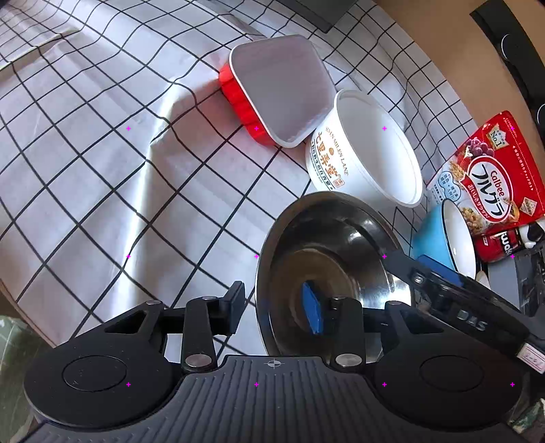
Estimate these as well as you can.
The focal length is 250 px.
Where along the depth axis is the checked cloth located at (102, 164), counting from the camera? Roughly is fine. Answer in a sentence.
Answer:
The checked cloth located at (102, 164) is at a depth of 17 centimetres.
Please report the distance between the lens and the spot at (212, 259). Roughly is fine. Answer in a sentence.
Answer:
From where the picture was taken, the spot at (212, 259) is about 19 centimetres away.
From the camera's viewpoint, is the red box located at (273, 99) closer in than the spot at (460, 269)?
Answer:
yes
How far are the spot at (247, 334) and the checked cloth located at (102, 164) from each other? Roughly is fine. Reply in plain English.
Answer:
Straight-line distance, the spot at (247, 334) to the checked cloth located at (102, 164): 18 centimetres.
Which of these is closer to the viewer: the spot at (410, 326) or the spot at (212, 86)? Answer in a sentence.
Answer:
Of the spot at (410, 326) and the spot at (212, 86), the lower depth value goes to the spot at (410, 326).
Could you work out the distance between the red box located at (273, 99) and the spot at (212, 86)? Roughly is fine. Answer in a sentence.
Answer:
The distance from the red box located at (273, 99) to the spot at (212, 86) is 6 centimetres.
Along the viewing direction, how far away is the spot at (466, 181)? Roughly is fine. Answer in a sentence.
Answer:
Relative to the camera, the spot at (466, 181) sits at a depth of 35 centimetres.
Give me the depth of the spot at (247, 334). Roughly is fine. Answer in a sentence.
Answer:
The spot at (247, 334) sits 18 centimetres from the camera.
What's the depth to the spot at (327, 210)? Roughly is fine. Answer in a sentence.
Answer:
From the viewpoint of this photo, the spot at (327, 210) is 20 centimetres away.
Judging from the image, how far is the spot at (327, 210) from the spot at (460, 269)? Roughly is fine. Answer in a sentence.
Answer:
The vector from the spot at (327, 210) to the spot at (460, 269) has a length of 30 centimetres.
